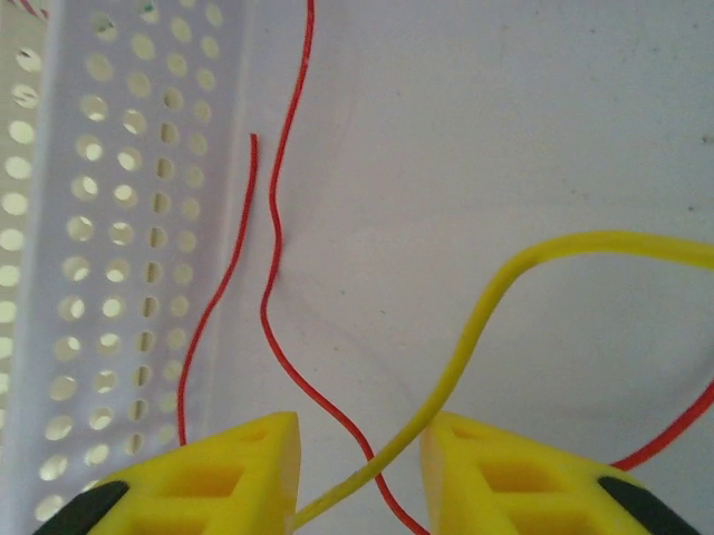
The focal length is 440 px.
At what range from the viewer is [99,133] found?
157 millimetres

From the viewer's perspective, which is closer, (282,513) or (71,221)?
(282,513)

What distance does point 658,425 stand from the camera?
12.2 cm

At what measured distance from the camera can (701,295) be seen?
119 mm

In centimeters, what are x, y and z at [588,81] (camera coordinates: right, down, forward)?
(7.4, -5.8, 13.5)

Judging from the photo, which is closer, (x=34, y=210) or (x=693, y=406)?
(x=693, y=406)

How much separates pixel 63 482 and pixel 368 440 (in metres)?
0.112

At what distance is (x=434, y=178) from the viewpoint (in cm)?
15.8

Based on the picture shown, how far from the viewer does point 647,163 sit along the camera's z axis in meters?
0.127

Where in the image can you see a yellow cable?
(479, 312)

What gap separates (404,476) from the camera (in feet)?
0.518

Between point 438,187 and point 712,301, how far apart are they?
0.283 ft

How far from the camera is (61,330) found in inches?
6.02

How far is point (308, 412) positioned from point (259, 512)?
0.396 ft

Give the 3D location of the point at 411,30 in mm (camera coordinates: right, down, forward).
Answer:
(23, -91, 165)

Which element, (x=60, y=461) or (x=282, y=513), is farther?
(x=60, y=461)

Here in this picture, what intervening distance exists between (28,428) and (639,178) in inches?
8.31

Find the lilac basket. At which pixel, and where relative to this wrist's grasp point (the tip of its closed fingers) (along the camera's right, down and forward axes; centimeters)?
(99,223), offset (-9.4, -5.2, 6.7)

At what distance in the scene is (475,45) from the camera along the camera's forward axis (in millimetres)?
153
